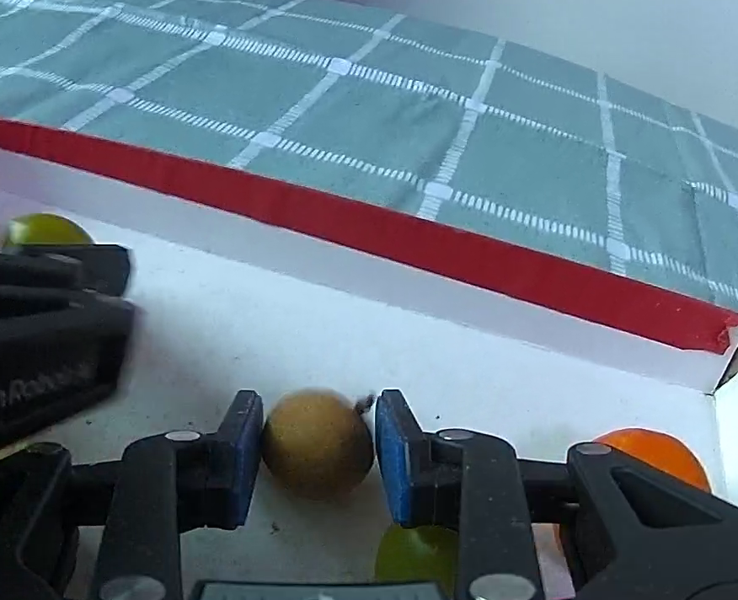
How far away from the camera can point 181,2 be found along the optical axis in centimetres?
45.1

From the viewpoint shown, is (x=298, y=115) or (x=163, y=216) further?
(x=298, y=115)

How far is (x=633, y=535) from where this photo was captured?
2.63 inches

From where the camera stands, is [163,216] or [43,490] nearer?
[43,490]

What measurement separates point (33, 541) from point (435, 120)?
0.326 m

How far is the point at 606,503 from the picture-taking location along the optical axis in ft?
0.248

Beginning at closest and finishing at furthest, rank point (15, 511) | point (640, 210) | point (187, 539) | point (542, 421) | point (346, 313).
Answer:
point (15, 511), point (187, 539), point (542, 421), point (346, 313), point (640, 210)

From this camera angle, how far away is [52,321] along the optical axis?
89 millimetres

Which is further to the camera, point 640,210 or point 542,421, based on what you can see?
point 640,210

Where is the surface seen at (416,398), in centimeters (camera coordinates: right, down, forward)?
(1.5, 3.0, 19.4)

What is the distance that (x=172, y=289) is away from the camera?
0.686 ft

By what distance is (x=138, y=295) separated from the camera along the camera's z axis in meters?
0.204

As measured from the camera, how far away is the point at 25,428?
0.081m

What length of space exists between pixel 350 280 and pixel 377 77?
213mm

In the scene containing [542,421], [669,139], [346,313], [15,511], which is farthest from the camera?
[669,139]

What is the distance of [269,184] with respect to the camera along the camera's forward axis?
213 mm

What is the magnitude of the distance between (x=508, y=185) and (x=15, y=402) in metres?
0.272

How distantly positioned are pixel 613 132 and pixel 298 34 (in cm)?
23.3

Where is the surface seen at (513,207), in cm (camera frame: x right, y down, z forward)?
(7.0, -4.4, 29.6)

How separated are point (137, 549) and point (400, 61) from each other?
40.8 centimetres

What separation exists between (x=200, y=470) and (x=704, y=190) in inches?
14.51

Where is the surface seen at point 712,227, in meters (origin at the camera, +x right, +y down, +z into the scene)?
(0.198, -0.038, 0.322)

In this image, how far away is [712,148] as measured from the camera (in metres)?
0.422
